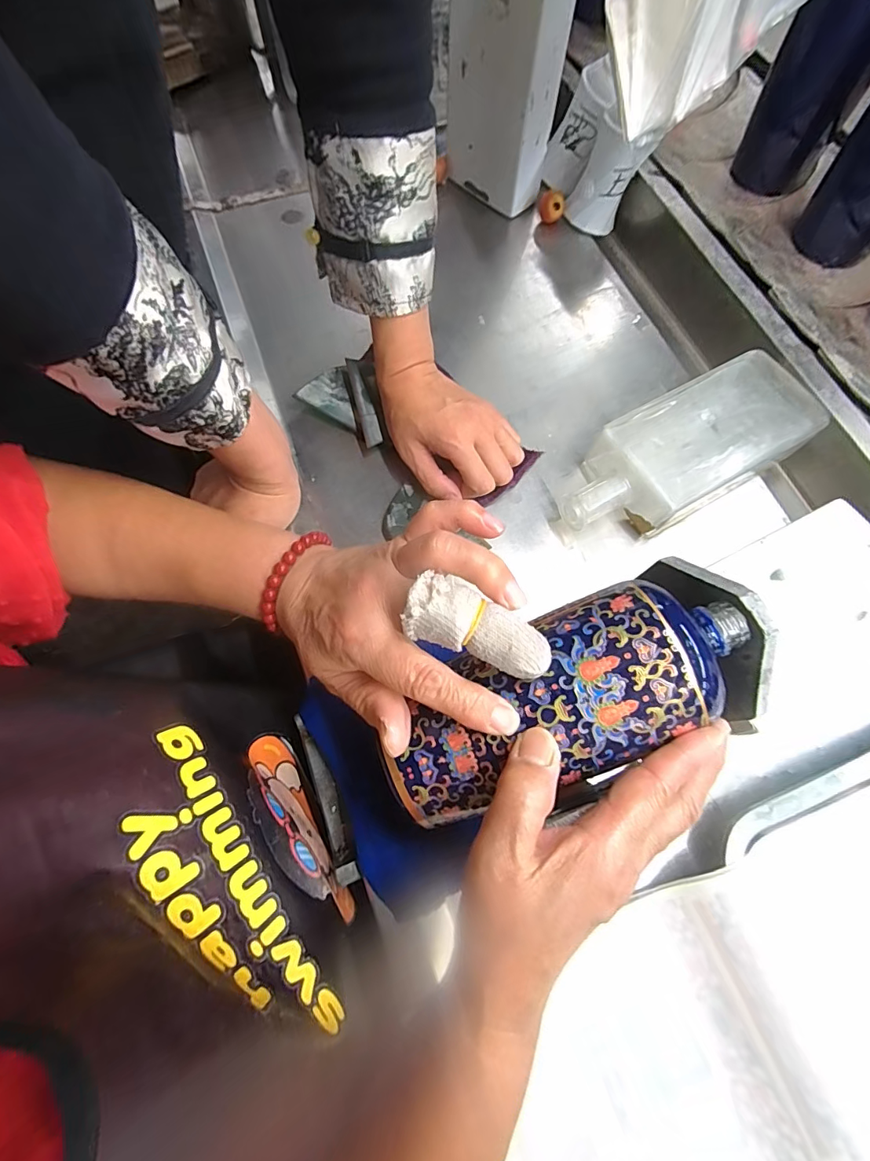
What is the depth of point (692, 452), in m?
0.36
